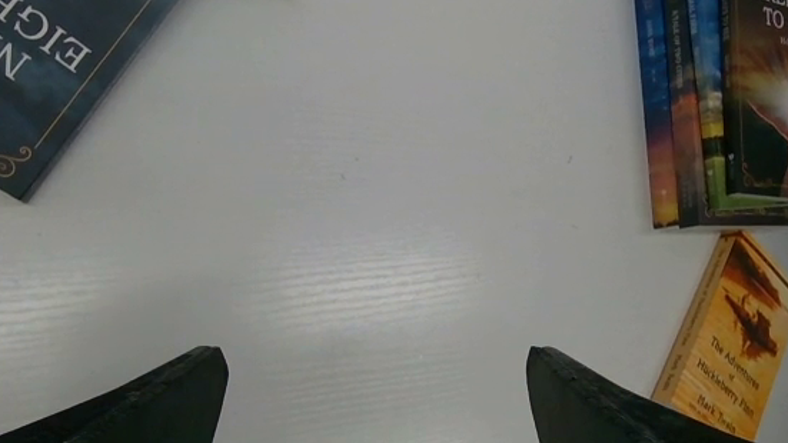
depth from camera for the brown book at <721, 370>
Use centimeters.
Close to 45.4 centimeters.
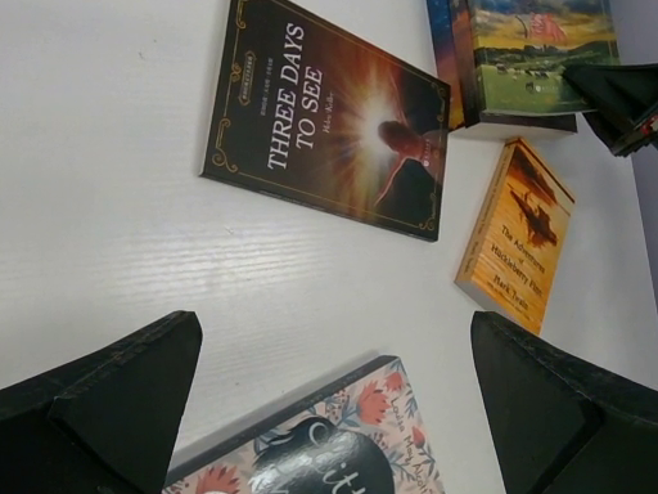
depth from camera for the flowered navy book at <328, 484>
Use centimeters.
Close to 32.8 centimeters.
